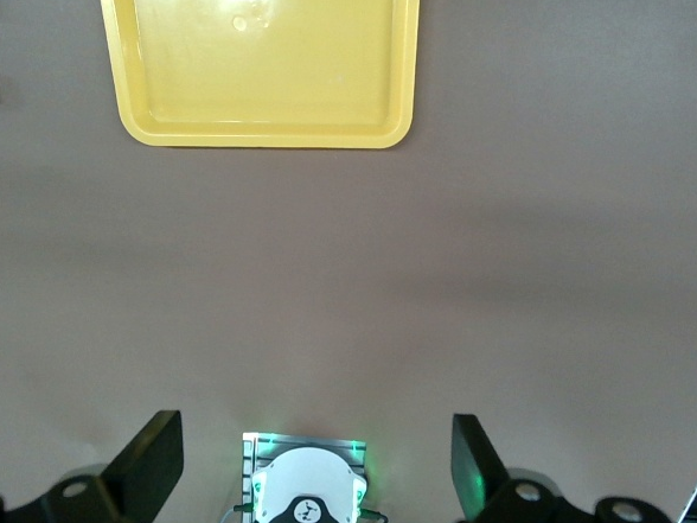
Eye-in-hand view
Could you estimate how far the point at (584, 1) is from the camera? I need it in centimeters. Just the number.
49.7
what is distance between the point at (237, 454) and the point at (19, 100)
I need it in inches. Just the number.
23.0
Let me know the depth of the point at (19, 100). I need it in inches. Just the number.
21.2
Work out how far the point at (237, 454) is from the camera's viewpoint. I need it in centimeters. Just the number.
74.7
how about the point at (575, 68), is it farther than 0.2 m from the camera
Yes
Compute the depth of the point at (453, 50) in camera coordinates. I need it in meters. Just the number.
0.517
